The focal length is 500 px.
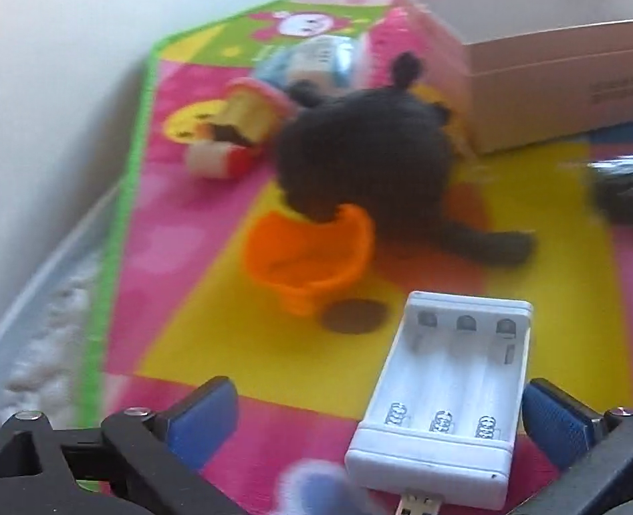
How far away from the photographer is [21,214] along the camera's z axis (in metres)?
0.411

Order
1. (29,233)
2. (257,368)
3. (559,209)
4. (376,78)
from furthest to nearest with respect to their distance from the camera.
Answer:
(29,233) → (376,78) → (559,209) → (257,368)

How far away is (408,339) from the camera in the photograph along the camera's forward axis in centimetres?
15.2

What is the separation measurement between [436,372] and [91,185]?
1.475ft

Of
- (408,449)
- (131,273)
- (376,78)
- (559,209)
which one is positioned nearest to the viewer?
(408,449)

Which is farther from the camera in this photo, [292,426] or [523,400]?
[292,426]

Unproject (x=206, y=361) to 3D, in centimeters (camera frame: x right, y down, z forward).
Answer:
(-4.7, 4.3, 20.3)

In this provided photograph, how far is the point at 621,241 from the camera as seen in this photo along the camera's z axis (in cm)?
19.3

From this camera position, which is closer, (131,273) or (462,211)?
(462,211)

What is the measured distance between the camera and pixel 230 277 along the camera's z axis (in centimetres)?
24.5

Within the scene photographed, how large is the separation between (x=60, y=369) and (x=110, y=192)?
0.248 metres

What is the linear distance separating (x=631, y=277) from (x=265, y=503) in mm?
166

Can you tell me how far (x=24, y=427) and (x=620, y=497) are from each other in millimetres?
113

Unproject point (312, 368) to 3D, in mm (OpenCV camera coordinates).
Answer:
(-2, 42, 189)

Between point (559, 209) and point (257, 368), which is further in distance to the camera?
point (559, 209)

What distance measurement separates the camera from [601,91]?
0.242 m

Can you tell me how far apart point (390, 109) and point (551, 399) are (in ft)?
0.474

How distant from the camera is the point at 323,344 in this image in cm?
19.8

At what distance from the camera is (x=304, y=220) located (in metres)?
0.229

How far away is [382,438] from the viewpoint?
12.6cm

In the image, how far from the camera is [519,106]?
0.818ft

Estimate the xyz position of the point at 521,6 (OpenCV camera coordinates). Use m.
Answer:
(0.171, -0.220, 0.368)

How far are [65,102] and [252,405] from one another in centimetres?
41.2
